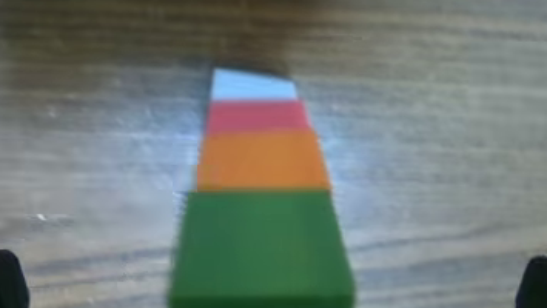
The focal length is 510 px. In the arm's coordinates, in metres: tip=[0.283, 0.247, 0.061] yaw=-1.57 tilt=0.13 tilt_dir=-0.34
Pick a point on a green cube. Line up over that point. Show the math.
Green cube: pixel (260, 275)
Where the gripper would land: (263, 133)
Error right in the picture ≈ -0.003 m
Error up in the picture ≈ 0.019 m (measured parallel to the ground, though from here the point appears below the landing spot)
Picture right, in the arm's axes = (cos(yaw), sin(yaw)) = (cos(-1.57), sin(-1.57)) = (0.001, -1.000)
Picture up, in the arm's axes = (-sin(yaw), cos(yaw)) = (1.000, 0.001)
Move = error right * picture right + error up * picture up = -0.003 * (0.001, -1.000) + 0.019 * (1.000, 0.001) = (0.019, 0.003) m
Target = tip + move = (0.283, 0.247) + (0.019, 0.003) = (0.302, 0.250) m
Distance to move = sqrt(0.019^2 + 0.003^2) = 0.019 m
Already lined up (within 0.02 m)? 0.019 < 0.02, so yes
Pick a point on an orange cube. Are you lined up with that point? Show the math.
Orange cube: pixel (263, 159)
Where the gripper would land: (263, 133)
Error right in the picture ≈ -0.002 m
Error up in the picture ≈ 0.022 m (measured parallel to the ground, though from here the point appears below the landing spot)
Picture right, in the arm's axes = (cos(yaw), sin(yaw)) = (cos(-1.57), sin(-1.57)) = (0.001, -1.000)
Picture up, in the arm's axes = (-sin(yaw), cos(yaw)) = (1.000, 0.001)
Move = error right * picture right + error up * picture up = -0.002 * (0.001, -1.000) + 0.022 * (1.000, 0.001) = (0.022, 0.002) m
Target = tip + move = (0.283, 0.247) + (0.022, 0.002) = (0.305, 0.249) m
Distance to move = sqrt(0.022^2 + 0.002^2) = 0.022 m
Lined up (within 0.02 m)? 0.022 >= 0.02, so no
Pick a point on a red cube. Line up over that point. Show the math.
Red cube: pixel (257, 117)
Where the gripper would land: (263, 133)
Error right in the picture ≈ -0.003 m
Error up in the picture ≈ 0.022 m
Picture right, in the arm's axes = (cos(yaw), sin(yaw)) = (cos(-1.57), sin(-1.57)) = (0.001, -1.000)
Picture up, in the arm's axes = (-sin(yaw), cos(yaw)) = (1.000, 0.001)
Move = error right * picture right + error up * picture up = -0.003 * (0.001, -1.000) + 0.022 * (1.000, 0.001) = (0.022, 0.003) m
Target = tip + move = (0.283, 0.247) + (0.022, 0.003) = (0.305, 0.250) m
Distance to move = sqrt(0.022^2 + 0.003^2) = 0.022 m
Already lined up (within 0.02 m)? 0.022 >= 0.02, so no
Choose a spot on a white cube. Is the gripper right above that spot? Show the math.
White cube: pixel (253, 85)
Where the gripper would land: (263, 133)
Error right in the picture ≈ -0.004 m
Error up in the picture ≈ 0.018 m
Picture right, in the arm's axes = (cos(yaw), sin(yaw)) = (cos(-1.57), sin(-1.57)) = (0.001, -1.000)
Picture up, in the arm's axes = (-sin(yaw), cos(yaw)) = (1.000, 0.001)
Move = error right * picture right + error up * picture up = -0.004 * (0.001, -1.000) + 0.018 * (1.000, 0.001) = (0.018, 0.004) m
Target = tip + move = (0.283, 0.247) + (0.018, 0.004) = (0.301, 0.251) m
Distance to move = sqrt(0.018^2 + 0.004^2) = 0.018 m
Lined up (within 0.02 m)? 0.018 < 0.02, so yes
